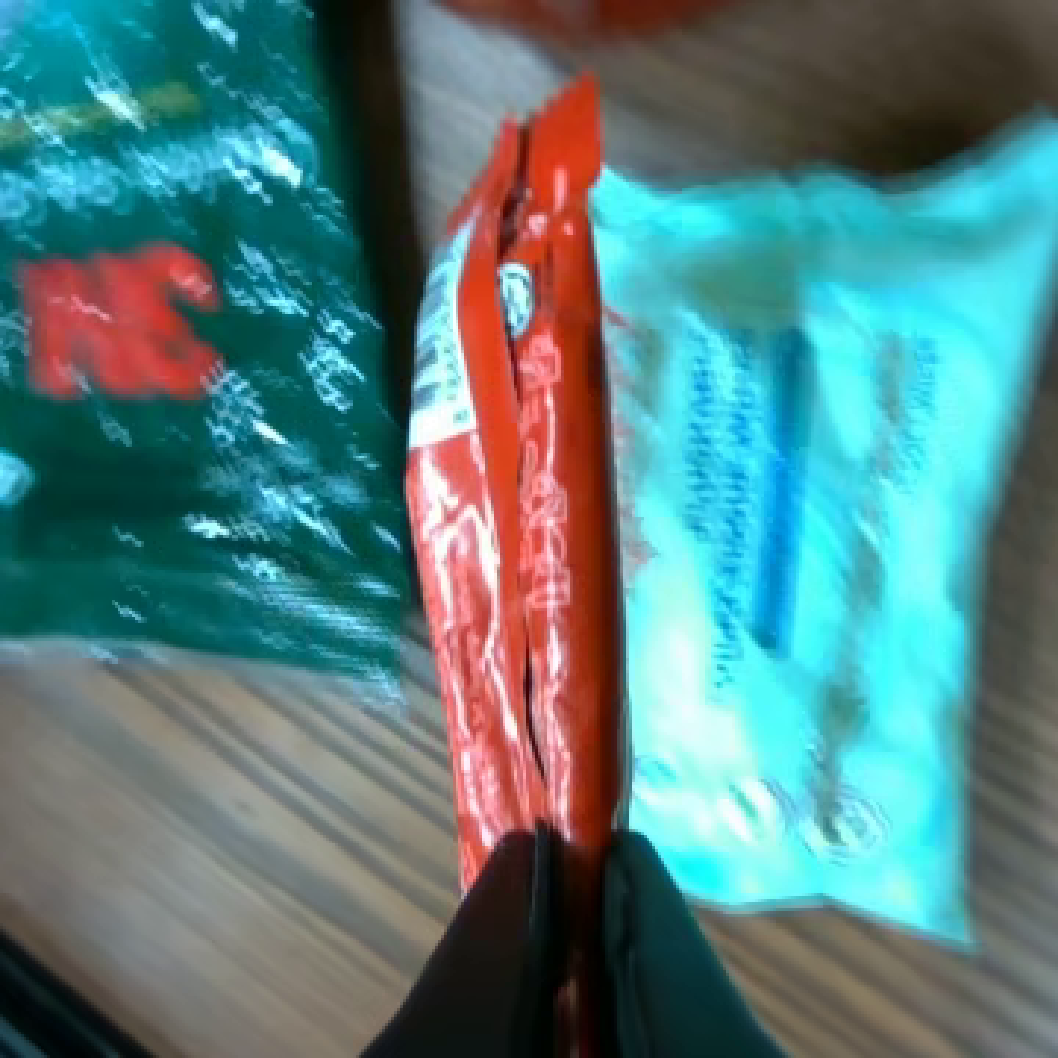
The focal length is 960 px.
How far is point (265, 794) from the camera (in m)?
0.234
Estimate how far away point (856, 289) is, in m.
0.132
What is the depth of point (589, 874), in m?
0.083
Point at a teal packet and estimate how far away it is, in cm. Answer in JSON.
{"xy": [827, 298], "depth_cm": 13.3}
